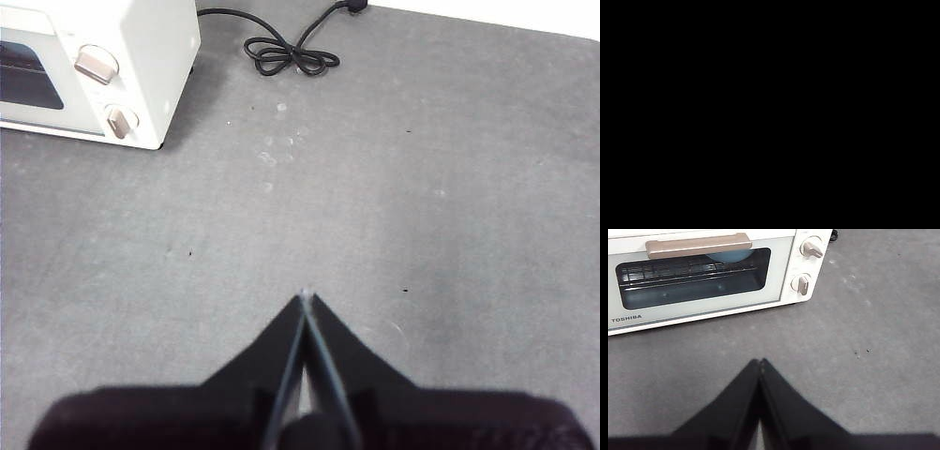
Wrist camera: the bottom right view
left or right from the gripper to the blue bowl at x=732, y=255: Left.
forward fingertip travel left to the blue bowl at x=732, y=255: 39 centimetres.
